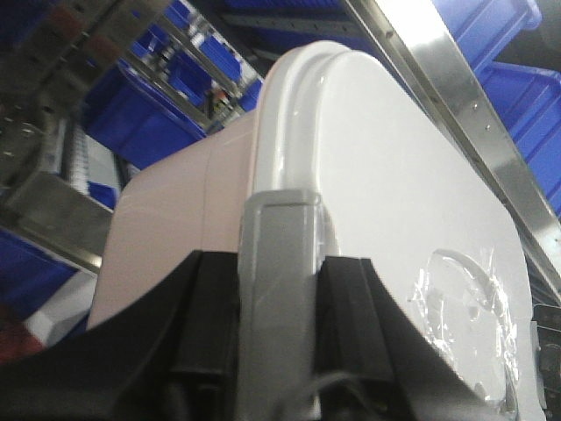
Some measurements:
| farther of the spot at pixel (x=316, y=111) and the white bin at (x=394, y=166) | The white bin at (x=394, y=166) |
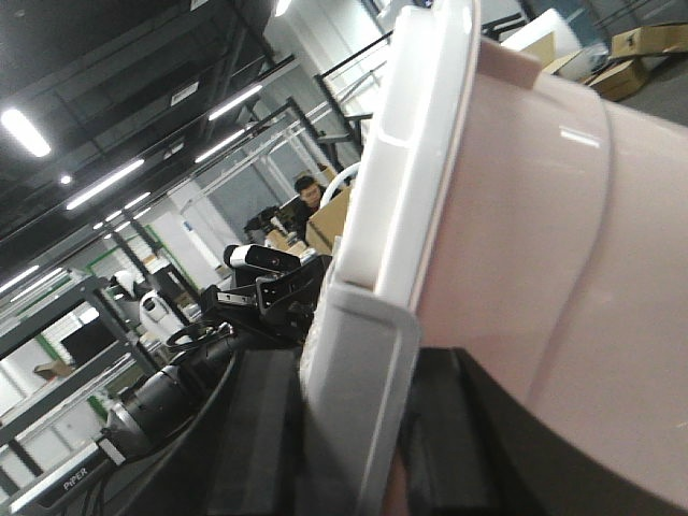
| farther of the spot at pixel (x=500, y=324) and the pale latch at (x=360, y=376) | The spot at pixel (x=500, y=324) |
